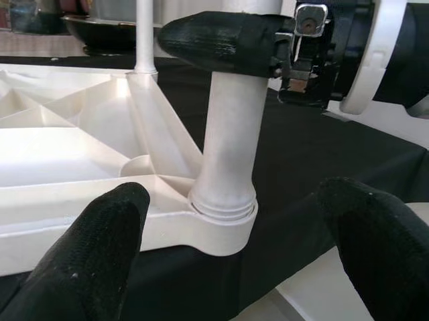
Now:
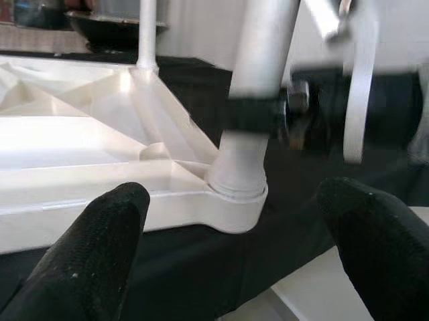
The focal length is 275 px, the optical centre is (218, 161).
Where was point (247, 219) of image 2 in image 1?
[235, 241]
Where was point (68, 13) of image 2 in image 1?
[64, 18]
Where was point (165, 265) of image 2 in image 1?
[148, 292]
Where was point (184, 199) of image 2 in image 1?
[167, 220]
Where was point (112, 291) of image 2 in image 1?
on the gripper
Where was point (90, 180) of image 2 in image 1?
[68, 201]
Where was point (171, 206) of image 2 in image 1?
[153, 228]
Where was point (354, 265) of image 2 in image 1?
on the gripper
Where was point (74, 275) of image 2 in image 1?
on the gripper
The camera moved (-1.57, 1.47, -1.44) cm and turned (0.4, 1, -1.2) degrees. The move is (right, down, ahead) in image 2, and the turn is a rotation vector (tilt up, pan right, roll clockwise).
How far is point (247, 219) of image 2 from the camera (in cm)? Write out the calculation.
Same point in image 1: (235, 241)
Lens distortion: small
Without the rotation = (235, 241) rotated by (-0.4, -1, 1.2) degrees = (229, 243)
Disparity in y = 243 - 219 = 24 px
Pixels from centre = 243 - 161 = 82 px
Depth = (focal length * move down - pixels from centre * move ahead) / disparity = (275 * 1.47 - 82 * (-1.44)) / 24 = (404.25 - (-118.08)) / 24 = 522.33 / 24 = 21.8 cm
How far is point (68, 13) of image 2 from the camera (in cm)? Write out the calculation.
Same point in image 1: (64, 18)
Lens distortion: small
Without the rotation = (64, 18) rotated by (-0.4, -1, 1.2) degrees = (61, 16)
Disparity in x = 61 - 68 = -7 px, too small to triangulate
Depth ≈ 100.5 cm
